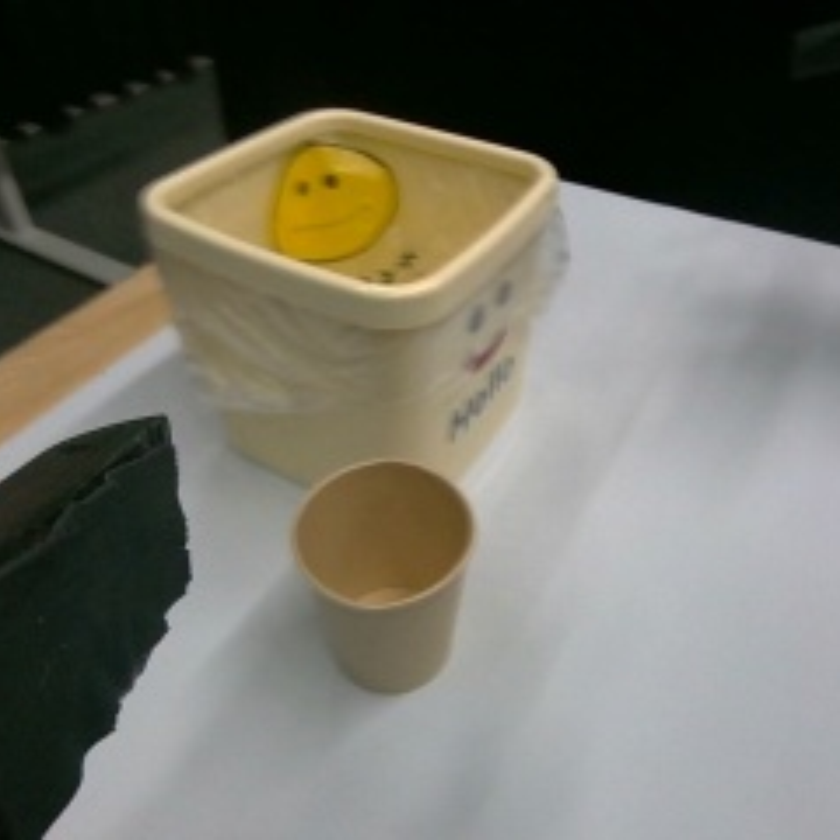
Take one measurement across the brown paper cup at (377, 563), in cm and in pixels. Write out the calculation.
Real span ≈ 9.3 cm
Edge pixels: (351, 678), (400, 463)
Span in the image = √((400 - 351)² + (678 - 463)²) = 221 px
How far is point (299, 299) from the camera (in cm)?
31.7
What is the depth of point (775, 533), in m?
0.407
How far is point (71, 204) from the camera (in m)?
2.034
